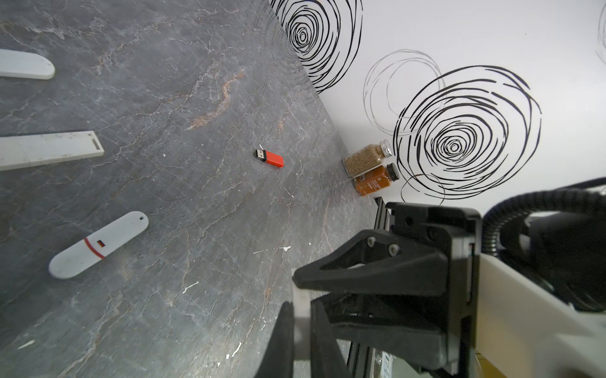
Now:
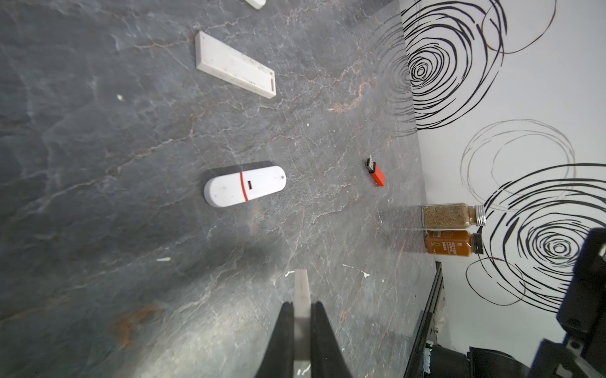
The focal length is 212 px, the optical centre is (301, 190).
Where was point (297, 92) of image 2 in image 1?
[138, 132]
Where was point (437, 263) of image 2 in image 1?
[377, 198]
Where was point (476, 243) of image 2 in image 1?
[390, 173]
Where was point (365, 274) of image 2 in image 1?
[286, 248]
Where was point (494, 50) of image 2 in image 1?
out of view
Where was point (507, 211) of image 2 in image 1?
[411, 133]
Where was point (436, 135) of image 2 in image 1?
[336, 91]
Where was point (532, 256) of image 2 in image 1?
[440, 161]
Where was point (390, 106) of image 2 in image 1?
[273, 87]
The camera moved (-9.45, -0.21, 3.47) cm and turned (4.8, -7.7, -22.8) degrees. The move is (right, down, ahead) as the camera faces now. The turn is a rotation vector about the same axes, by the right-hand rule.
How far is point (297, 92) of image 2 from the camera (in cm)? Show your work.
Match in image 1: (138, 132)
Lens distortion: small
Corrected for the turn = (138, 132) rotated by (-4.8, 7.7, 22.8) degrees = (210, 107)
Shift in x = 210 - 297 = -87 px
Pixels from centre = 210 - 301 = -91 px
Depth = (focal length * move right - pixels from centre * move ahead) / shift = (212 * (-9.45) - (-91) * 3.47) / (-87) = (-2003.4 - (-315.77)) / (-87) = -1687.63 / (-87) = 19.4 cm
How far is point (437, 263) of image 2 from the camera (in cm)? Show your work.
Match in image 1: (377, 198)
Lens distortion: small
Corrected for the turn = (377, 198) rotated by (-4.8, 7.7, 22.8) degrees = (398, 253)
Shift in x = 398 - 437 = -39 px
Pixels from centre = 398 - 301 = 97 px
Depth = (focal length * move right - pixels from centre * move ahead) / shift = (212 * (-9.45) - 97 * 3.47) / (-39) = (-2003.4 - 336.59) / (-39) = -2339.99 / (-39) = 60.0 cm
